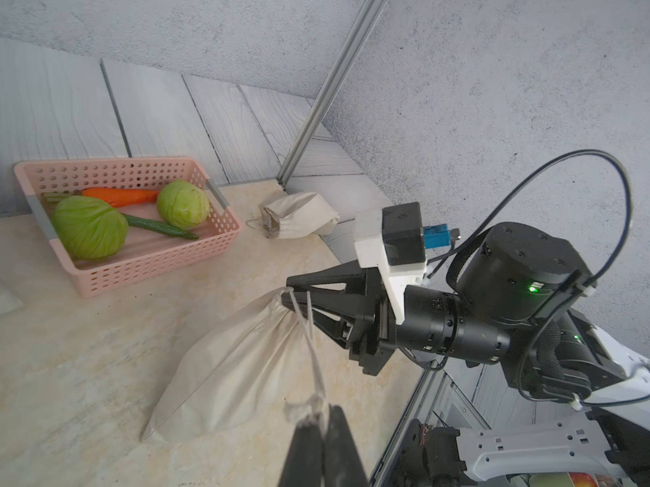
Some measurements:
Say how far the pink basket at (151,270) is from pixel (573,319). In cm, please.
56.7 centimetres.

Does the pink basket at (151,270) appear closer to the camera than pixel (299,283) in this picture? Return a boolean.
False

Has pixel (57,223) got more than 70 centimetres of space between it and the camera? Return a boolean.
False

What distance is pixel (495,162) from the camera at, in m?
0.624 metres.

